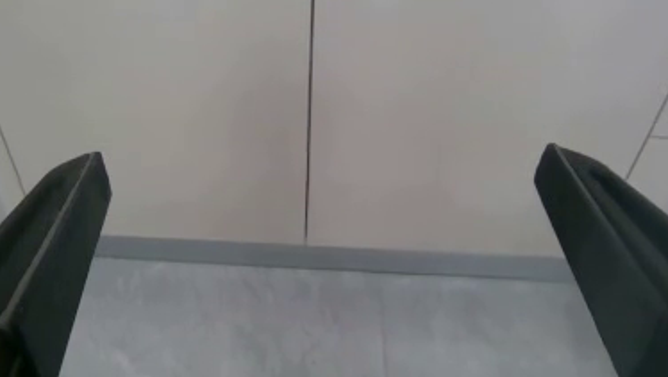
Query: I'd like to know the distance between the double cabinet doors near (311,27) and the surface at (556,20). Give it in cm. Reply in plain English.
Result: The double cabinet doors near (311,27) and the surface at (556,20) sit about 26.3 centimeters from each other.
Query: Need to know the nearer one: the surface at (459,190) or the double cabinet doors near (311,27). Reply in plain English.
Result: Looking at the surface at (459,190) and the double cabinet doors near (311,27), what sits nearer the lens is the double cabinet doors near (311,27).
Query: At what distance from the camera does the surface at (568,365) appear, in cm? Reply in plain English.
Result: Looking through the camera, the surface at (568,365) is about 90.3 centimeters away.
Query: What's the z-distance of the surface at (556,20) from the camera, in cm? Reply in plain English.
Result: The surface at (556,20) is at a depth of 64.2 centimeters.
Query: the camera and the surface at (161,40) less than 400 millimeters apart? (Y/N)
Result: N
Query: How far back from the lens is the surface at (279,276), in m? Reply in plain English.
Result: Measured from the camera, the surface at (279,276) is 1.003 meters away.
